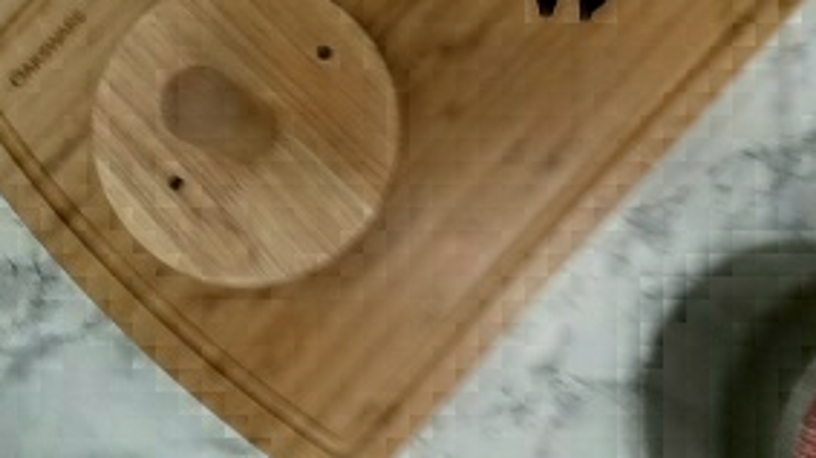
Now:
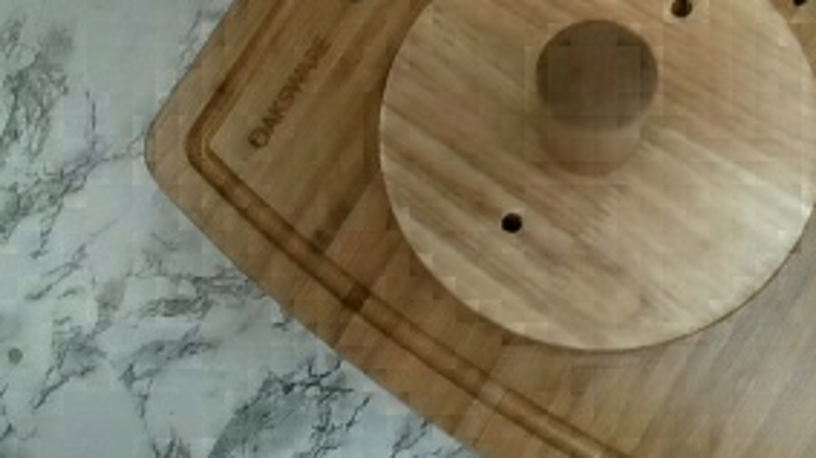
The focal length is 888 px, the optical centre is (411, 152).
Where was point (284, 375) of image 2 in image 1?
[14, 259]
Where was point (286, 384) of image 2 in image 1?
[15, 266]
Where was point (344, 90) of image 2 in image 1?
[90, 57]
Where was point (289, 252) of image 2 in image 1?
[26, 171]
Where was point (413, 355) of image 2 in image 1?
[103, 265]
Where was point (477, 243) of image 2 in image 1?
[149, 193]
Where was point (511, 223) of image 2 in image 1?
[175, 183]
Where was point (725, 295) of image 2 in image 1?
[305, 261]
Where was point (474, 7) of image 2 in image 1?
[182, 18]
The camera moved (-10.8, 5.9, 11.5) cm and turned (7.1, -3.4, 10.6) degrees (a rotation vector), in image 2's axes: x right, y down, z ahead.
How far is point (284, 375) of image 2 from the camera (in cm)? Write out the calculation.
Match in image 1: (14, 259)
Lens distortion: small
Without the rotation = (14, 259) rotated by (-7.1, 3.4, -10.6) degrees = (102, 436)
Shift in x = 102 - 284 = -182 px
Pixels from centre = 102 - 411 = -309 px
Depth = (focal length × move right - pixels from centre × move ahead) / shift = (888 × (-10.8) - (-309) × 11.5) / (-182) = (-9590.4 - (-3553.5)) / (-182) = -6036.9 / (-182) = 33.2 cm
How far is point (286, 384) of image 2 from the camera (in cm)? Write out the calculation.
Match in image 1: (15, 266)
Lens distortion: small
Without the rotation = (15, 266) rotated by (-7.1, 3.4, -10.6) degrees = (104, 443)
Shift in x = 104 - 286 = -182 px
Pixels from centre = 104 - 411 = -307 px
Depth = (focal length × move right - pixels from centre × move ahead) / shift = (888 × (-10.8) - (-307) × 11.5) / (-182) = (-9590.4 - (-3530.5)) / (-182) = -6059.9 / (-182) = 33.3 cm
